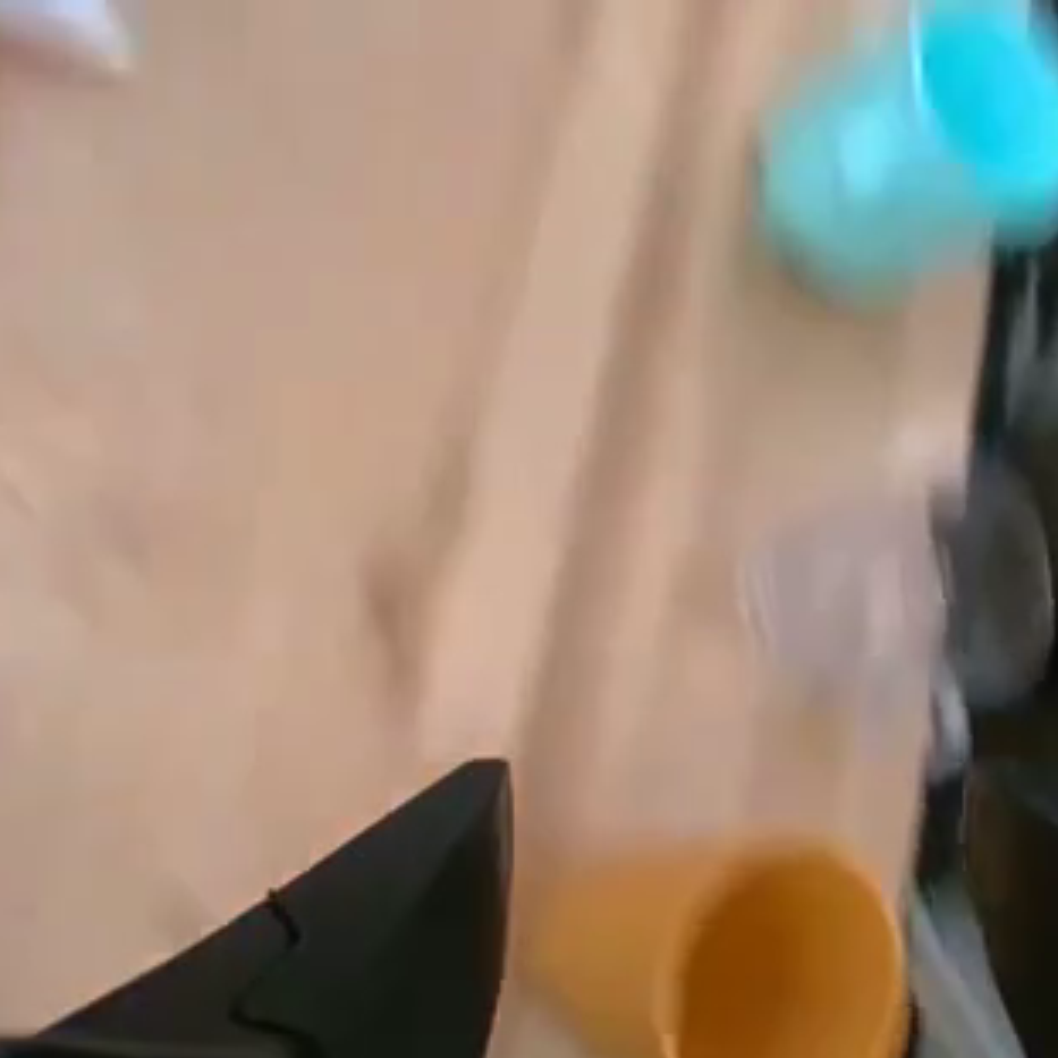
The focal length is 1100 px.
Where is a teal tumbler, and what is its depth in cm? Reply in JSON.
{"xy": [920, 137], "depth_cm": 35.9}
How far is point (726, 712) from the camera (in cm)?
40.1
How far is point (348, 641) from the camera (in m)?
0.325
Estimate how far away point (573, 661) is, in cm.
36.7
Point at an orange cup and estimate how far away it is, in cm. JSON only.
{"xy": [648, 954], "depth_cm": 27.1}
